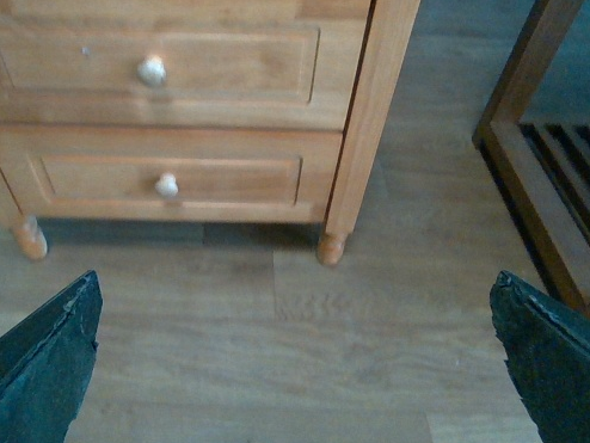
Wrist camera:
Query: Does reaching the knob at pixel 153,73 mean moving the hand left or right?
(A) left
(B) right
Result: A
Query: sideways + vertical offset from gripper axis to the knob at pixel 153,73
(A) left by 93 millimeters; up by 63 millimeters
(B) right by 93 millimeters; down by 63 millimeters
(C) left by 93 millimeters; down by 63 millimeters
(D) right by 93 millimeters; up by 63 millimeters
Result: C
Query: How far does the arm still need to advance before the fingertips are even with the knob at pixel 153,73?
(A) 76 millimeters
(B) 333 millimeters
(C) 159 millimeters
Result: B
